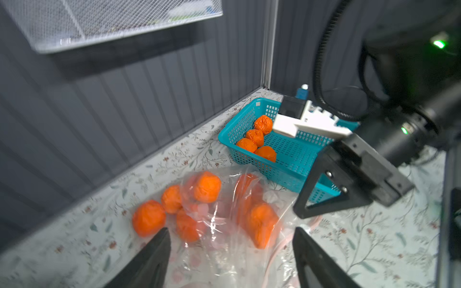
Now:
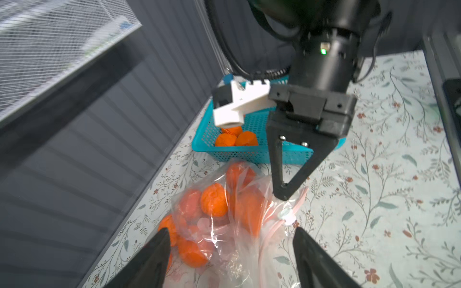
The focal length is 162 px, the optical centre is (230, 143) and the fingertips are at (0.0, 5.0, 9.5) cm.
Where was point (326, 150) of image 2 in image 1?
[357, 204]
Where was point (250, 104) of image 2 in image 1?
[311, 129]
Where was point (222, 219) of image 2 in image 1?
[222, 211]
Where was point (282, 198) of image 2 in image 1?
[300, 216]
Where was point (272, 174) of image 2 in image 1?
[301, 195]
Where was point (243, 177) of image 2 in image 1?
[253, 184]
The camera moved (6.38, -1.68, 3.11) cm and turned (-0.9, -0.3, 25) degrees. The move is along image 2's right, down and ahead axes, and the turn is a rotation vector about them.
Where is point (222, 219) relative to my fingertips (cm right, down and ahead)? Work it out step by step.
Match in image 1: (222, 211)
Lens distortion: small, but non-square pixels can throw off triangulation
Depth by eye ≈ 33.8 cm
Right of the camera ≈ -1.8 cm
Down from the camera ≈ 14.7 cm
From the fingertips = (right, down, depth) - fingertips = (-1.8, 14.7, 33.8) - (0.0, 5.0, 9.5) = (-1.8, 9.7, 24.3) cm
Between the fingers? no
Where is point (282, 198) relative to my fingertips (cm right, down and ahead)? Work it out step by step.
Match in image 1: (300, 216)
Lens distortion: small
Without the rotation = (300, 216) rotated by (0.9, 0.3, -25) degrees = (324, 177)
Shift in x = 324 - 282 = 42 px
Pixels from centre = 324 - 230 = 94 px
Depth = (focal length * move right - pixels from centre * move ahead) / shift = (162 * 6.38 - 94 * 3.11) / 42 = (1033.56 - 292.34) / 42 = 741.22 / 42 = 17.6 cm
Right of the camera ≈ 5.7 cm
Down from the camera ≈ 5.5 cm
From the fingertips = (right, down, depth) - fingertips = (5.7, 5.5, 17.6) - (0.0, 5.0, 9.5) = (5.7, 0.5, 8.1) cm
Between the fingers? no
